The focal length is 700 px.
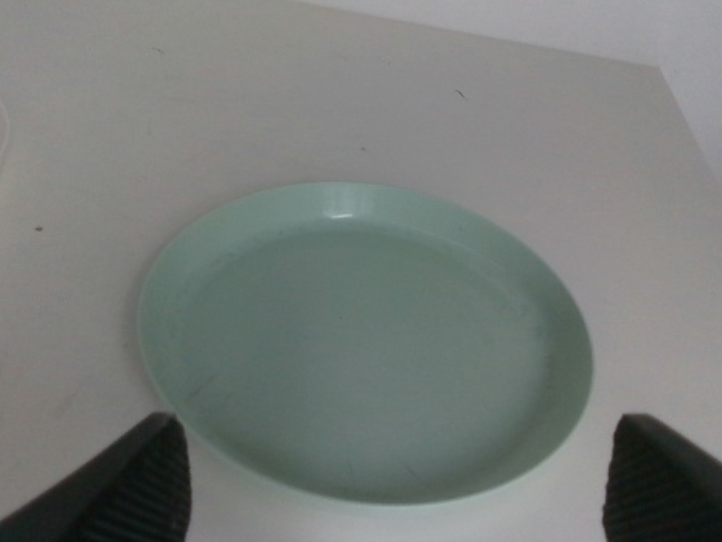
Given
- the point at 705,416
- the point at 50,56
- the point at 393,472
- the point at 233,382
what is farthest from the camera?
the point at 50,56

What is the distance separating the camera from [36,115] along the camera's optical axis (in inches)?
16.01

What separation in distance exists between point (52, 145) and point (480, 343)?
255mm

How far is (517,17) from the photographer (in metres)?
0.585

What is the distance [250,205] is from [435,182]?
0.395 feet

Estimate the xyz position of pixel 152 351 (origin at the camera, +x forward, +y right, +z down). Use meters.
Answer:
(0.280, -0.082, 0.032)

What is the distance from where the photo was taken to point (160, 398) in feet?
0.907

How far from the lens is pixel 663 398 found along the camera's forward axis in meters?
0.313

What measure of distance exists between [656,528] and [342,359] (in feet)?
0.677

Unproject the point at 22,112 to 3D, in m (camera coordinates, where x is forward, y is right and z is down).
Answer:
(0.407, -0.194, -0.091)

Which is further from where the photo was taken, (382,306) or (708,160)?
(708,160)

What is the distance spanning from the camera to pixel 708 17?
0.574m

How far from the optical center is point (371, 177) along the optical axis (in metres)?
0.412

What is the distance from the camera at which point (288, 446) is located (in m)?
0.266

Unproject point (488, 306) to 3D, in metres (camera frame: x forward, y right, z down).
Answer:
(0.338, 0.061, 0.017)

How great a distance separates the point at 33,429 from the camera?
0.847 feet

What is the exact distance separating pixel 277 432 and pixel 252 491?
0.99 inches

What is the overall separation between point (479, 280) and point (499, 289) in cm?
1.1

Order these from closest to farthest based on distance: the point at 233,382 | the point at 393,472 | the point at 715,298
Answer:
the point at 393,472
the point at 233,382
the point at 715,298

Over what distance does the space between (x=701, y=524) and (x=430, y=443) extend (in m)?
0.190

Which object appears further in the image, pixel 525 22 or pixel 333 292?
pixel 525 22

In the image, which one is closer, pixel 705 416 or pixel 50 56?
pixel 705 416

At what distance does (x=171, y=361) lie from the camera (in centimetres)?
28.5
